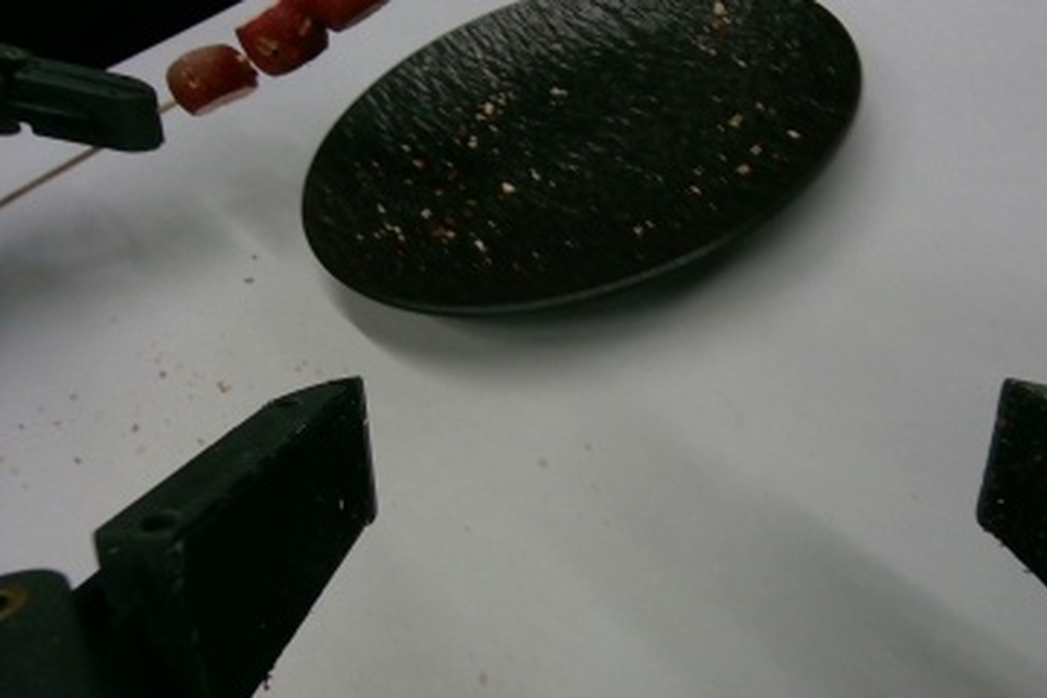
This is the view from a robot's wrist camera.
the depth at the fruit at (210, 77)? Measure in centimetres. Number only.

22.7

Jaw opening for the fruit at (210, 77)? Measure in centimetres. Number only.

2.0

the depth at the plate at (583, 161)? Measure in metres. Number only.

0.233

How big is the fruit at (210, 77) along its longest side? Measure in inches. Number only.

1.1

